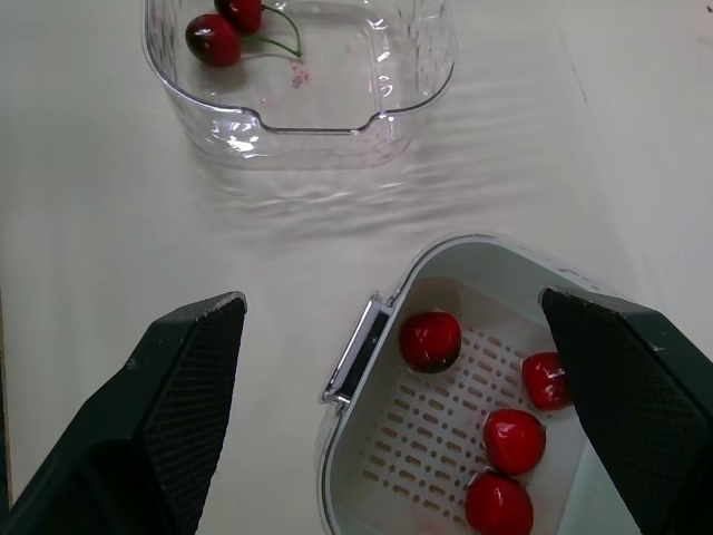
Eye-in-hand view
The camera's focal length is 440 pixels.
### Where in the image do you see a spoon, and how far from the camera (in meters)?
Not in this picture

### At which pixel can you see a white colander, and how far away, in meters?
<433, 412>, 0.238 meters

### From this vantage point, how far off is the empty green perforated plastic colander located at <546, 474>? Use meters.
Not found

### Could you figure out which of the surface at <494, 211> and the surface at <230, 333> is farther away?
surface at <494, 211>

